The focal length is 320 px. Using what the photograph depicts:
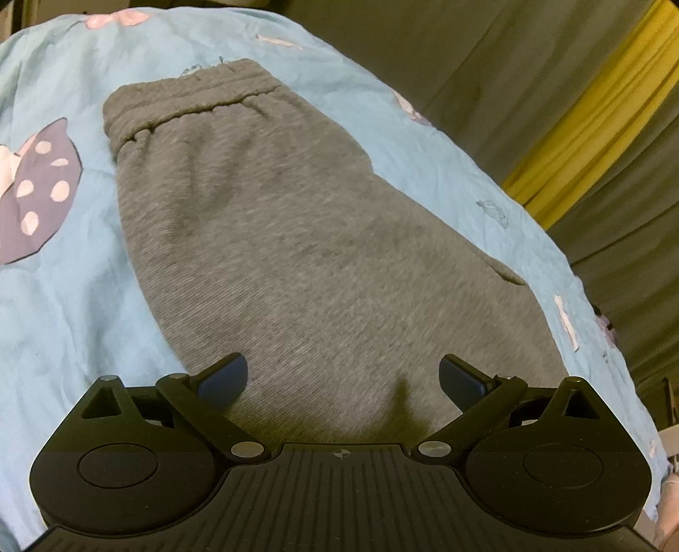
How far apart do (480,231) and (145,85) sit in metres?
0.373

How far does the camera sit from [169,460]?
0.051m

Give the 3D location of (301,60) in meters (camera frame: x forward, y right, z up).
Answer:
(0.368, -0.057, 0.314)

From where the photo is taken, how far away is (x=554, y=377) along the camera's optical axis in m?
0.250

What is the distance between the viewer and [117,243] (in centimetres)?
14.8

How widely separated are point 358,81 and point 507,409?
0.480 meters

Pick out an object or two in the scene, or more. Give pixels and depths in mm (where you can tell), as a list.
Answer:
- grey sweatpants (297,238): 199 mm
- light blue bedsheet (63,318)

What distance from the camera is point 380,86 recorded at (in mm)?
446

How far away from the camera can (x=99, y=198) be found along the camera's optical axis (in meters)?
0.152

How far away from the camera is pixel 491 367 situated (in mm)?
228

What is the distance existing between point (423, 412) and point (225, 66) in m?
0.299

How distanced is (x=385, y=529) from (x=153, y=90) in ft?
0.809

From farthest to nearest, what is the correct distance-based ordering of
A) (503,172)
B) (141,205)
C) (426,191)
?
(503,172), (426,191), (141,205)

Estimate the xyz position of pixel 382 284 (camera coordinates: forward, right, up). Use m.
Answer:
(0.219, 0.029, -0.002)

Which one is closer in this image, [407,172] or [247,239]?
[247,239]

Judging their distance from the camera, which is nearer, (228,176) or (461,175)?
(228,176)

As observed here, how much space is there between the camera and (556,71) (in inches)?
27.72

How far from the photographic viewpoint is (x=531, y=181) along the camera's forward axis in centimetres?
94.8
